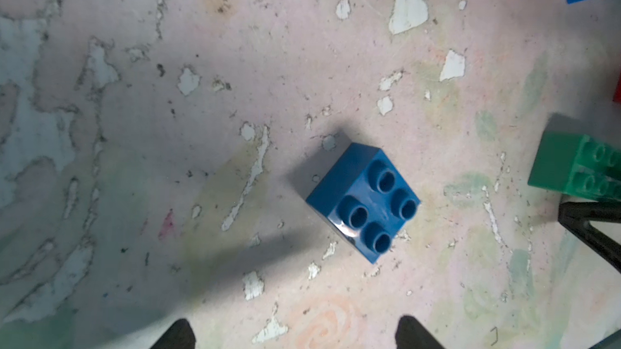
How much jaw opening does the blue brick located at (365, 198) require?
(A) 2.2 cm
(B) 0.8 cm
(C) 1.3 cm
(D) 3.5 cm
D
Can you tell how far the blue brick located at (365, 198) is from the camera?
(A) 15.4 cm
(B) 10.2 cm
B
